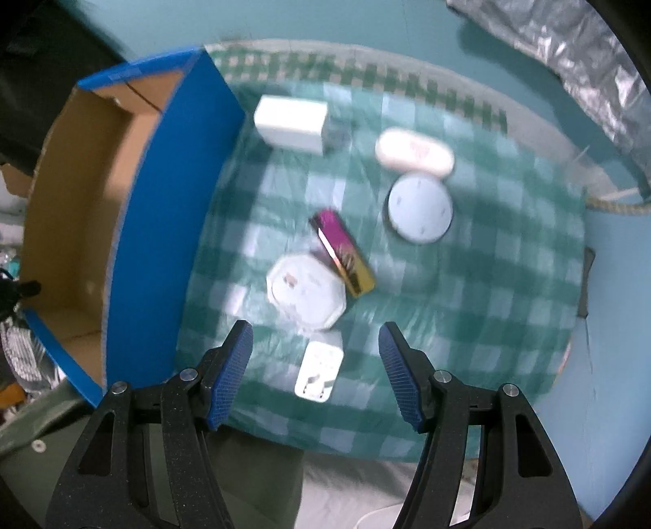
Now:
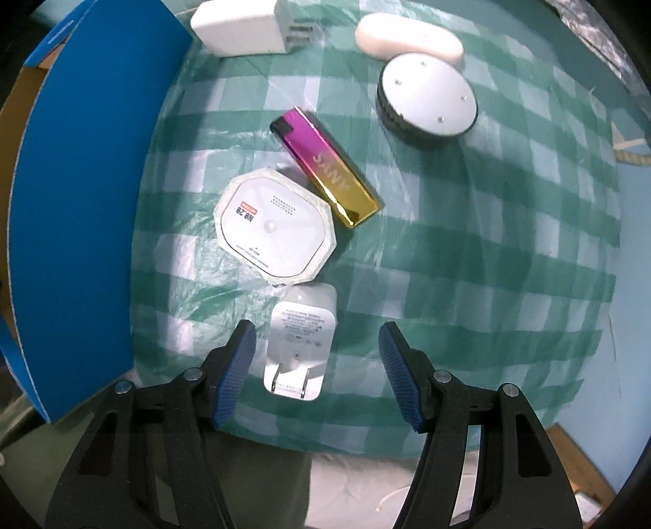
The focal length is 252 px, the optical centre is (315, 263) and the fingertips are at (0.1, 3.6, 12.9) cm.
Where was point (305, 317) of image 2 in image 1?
[325, 351]
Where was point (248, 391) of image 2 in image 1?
[270, 399]
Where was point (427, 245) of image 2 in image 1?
[404, 311]
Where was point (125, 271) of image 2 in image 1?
[181, 302]
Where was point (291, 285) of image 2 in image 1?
[314, 329]
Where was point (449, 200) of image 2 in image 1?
[424, 281]
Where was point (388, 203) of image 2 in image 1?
[382, 282]
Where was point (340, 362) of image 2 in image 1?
[340, 382]
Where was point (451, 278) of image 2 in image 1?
[420, 332]
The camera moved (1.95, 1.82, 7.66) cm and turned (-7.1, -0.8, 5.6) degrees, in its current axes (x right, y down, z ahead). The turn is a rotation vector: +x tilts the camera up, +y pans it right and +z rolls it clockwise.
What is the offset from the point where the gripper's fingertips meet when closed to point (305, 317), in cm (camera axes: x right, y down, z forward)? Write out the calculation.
Match in image 1: (325, 351)
Lens distortion: too large to triangulate
Estimated depth ~ 10.2 cm
Right of the camera = (x - centre x) * depth / focal length = (305 - 315) * 10.2 / 252 = -0.4 cm
Down from the camera = (y - centre y) * depth / focal length = (317 - 263) * 10.2 / 252 = 2.2 cm
From the fingertips = (right, down, depth) - fingertips = (-0.4, 2.2, 10.2) - (0.1, 3.6, 12.9) = (-0.5, -1.4, -2.7) cm
If I closed now, would that point be between the fingertips? no
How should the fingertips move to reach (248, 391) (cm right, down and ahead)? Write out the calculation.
Match in image 1: (270, 399)
Lens distortion: too large to triangulate
Estimated depth ~ 16.3 cm
Right of the camera ~ -4.9 cm
Down from the camera ~ 9.4 cm
From the fingertips = (right, down, depth) - fingertips = (-4.9, 9.4, 16.3) - (0.1, 3.6, 12.9) = (-5.0, 5.8, 3.4) cm
If I closed now, would that point be between the fingertips? no
